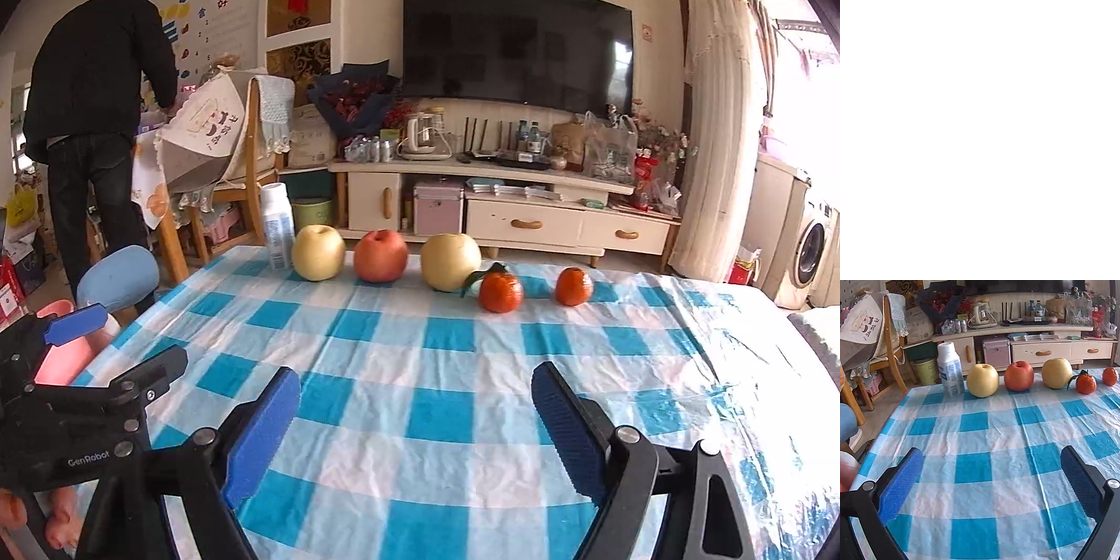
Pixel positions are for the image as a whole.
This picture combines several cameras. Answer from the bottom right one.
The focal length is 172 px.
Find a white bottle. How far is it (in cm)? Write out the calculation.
Pixel: (950, 369)
Edge pixels: (939, 371), (961, 367)
Apparent size = √((961 − 939)² + (371 − 367)²) = 22 px
True size ≈ 5.5 cm
Depth = focal length × true size / apparent size = 172 × 5.5 / 22 = 43.0 cm
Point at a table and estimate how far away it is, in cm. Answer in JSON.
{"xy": [986, 433], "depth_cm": 30.9}
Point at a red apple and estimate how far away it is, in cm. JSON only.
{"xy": [1019, 376], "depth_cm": 39.4}
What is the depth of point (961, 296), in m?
1.25
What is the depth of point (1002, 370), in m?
1.48
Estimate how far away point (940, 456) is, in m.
0.27
